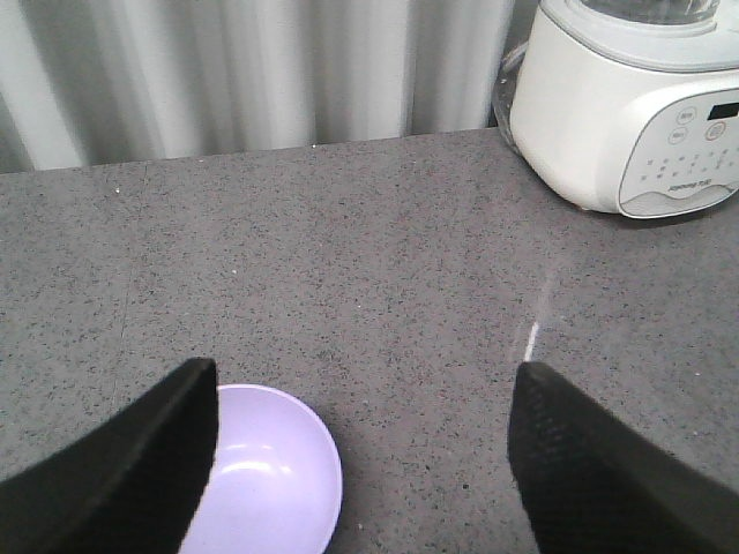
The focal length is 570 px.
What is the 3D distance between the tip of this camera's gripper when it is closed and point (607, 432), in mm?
49

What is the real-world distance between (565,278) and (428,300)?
0.424 feet

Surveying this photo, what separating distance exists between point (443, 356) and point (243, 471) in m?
0.177

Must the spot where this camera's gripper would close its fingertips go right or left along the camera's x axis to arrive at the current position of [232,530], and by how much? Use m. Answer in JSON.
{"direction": "left", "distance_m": 0.082}

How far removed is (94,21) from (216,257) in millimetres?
265

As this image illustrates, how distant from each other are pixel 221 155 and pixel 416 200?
0.768 ft

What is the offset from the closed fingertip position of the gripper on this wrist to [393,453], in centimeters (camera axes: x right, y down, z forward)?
(1.8, 10.5, 28.2)

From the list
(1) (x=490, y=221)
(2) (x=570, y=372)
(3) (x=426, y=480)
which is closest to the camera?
(3) (x=426, y=480)

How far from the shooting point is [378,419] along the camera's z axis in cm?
42.1

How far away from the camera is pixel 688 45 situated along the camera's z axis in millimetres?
468

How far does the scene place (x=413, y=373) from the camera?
1.478 feet

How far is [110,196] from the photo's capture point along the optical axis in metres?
0.605

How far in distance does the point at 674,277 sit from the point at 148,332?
1.527 ft

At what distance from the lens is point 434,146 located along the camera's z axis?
0.678 m

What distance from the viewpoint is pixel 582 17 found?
1.657ft

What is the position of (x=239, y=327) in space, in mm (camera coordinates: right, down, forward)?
(-106, 56, 481)

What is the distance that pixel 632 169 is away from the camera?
1.655 feet

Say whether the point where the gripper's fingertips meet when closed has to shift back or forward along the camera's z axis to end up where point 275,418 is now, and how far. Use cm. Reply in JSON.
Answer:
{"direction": "forward", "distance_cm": 25.3}

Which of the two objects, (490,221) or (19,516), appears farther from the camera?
(490,221)

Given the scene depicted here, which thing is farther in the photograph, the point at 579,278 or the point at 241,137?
the point at 241,137

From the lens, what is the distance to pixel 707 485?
7.6 cm

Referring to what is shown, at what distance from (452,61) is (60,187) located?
0.463m

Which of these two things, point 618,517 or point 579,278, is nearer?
point 618,517

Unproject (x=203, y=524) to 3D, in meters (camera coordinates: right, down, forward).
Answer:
(-0.099, 0.161, 0.353)

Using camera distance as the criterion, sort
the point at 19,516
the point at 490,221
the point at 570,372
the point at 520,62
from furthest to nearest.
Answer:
the point at 520,62 → the point at 490,221 → the point at 570,372 → the point at 19,516

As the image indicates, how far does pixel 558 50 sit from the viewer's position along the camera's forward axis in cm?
52.0

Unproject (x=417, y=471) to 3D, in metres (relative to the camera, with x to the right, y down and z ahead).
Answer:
(0.034, 0.145, 0.394)
